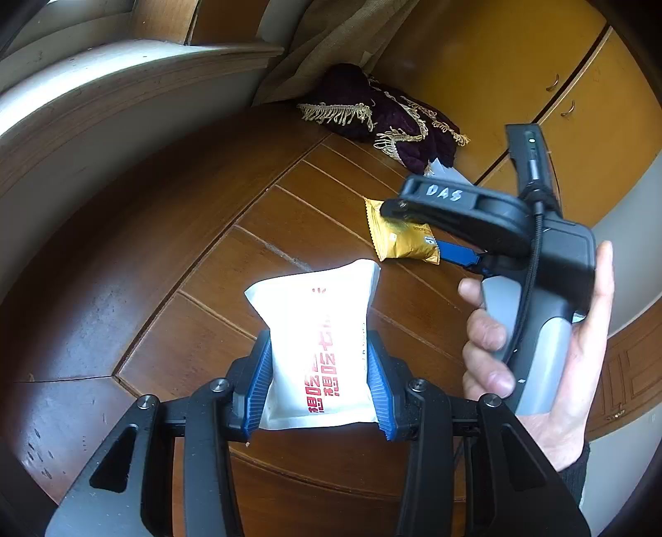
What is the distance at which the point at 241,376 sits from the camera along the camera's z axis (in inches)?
3.25

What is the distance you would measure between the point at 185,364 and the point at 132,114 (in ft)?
0.573

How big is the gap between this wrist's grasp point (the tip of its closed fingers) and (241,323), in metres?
0.045

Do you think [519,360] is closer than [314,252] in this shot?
Yes

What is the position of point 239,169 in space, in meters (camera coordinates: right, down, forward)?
(-0.069, -0.090, 0.206)

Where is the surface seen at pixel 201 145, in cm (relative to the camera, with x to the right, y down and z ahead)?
(-11.1, -12.0, 20.4)

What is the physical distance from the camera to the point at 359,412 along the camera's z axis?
0.098 meters

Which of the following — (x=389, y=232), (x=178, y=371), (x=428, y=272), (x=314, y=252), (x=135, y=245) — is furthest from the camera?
(x=428, y=272)

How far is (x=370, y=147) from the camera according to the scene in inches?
14.21

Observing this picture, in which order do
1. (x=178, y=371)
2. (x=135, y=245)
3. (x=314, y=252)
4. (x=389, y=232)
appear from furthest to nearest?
(x=389, y=232) → (x=314, y=252) → (x=135, y=245) → (x=178, y=371)

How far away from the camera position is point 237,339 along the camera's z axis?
13.3cm

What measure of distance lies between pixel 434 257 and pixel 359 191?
10.8 centimetres

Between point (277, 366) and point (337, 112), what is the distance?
0.346 metres

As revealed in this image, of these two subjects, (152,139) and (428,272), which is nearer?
(152,139)

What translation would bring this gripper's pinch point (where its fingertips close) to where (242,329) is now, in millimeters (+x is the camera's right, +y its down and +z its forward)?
(-43, -2, 7)

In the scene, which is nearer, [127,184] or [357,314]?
[357,314]

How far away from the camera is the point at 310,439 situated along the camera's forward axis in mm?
118

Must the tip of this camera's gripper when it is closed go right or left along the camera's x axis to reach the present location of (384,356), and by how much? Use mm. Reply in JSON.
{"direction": "right", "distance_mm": 26}

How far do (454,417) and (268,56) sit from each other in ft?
1.149

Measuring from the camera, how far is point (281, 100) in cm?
31.4

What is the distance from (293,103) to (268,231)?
10.70 inches

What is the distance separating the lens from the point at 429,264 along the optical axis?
25.5 centimetres

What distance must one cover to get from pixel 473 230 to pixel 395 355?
10.2cm

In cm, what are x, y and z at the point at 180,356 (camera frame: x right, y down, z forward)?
(-7.1, 4.4, 11.3)

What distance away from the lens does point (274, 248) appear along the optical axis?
0.177 metres

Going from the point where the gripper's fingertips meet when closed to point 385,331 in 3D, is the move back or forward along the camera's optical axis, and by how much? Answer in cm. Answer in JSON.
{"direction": "forward", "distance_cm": 5.0}

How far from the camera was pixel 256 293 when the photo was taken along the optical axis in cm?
12.4
